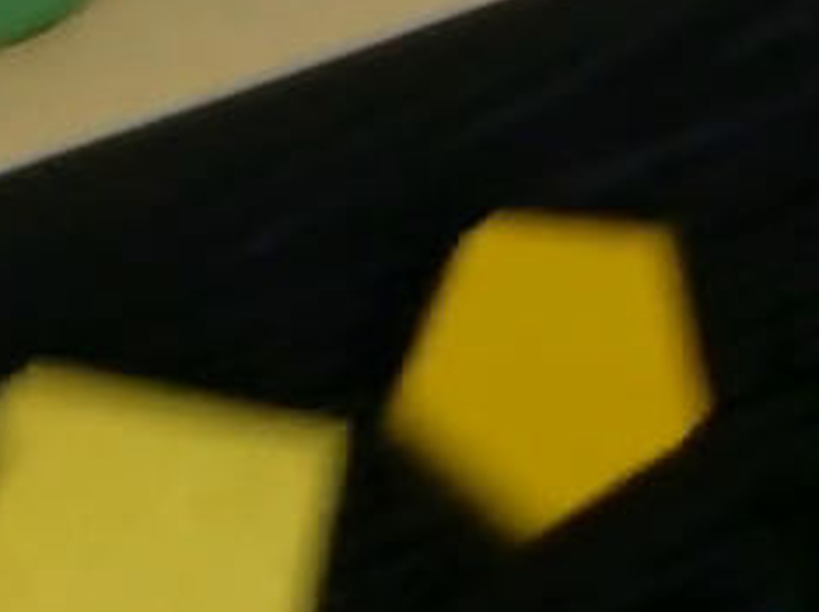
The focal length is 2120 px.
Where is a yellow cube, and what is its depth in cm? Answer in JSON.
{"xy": [124, 582], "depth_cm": 23.2}
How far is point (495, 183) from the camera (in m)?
0.26
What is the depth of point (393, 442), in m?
0.26
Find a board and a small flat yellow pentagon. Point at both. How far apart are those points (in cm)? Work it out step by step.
Board: at (159, 15), depth ≈ 25.5 cm
Small flat yellow pentagon: at (554, 361), depth ≈ 25.0 cm
Gap in the image plane ≈ 6.3 cm
Depth gap = 25.5 - 25.0 = 0.5 cm
Distance = sqrt(gap in the image plane^2 + depth gap^2) = sqrt(6.3^2 + 0.5^2) = 6.3 cm
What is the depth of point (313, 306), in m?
0.26
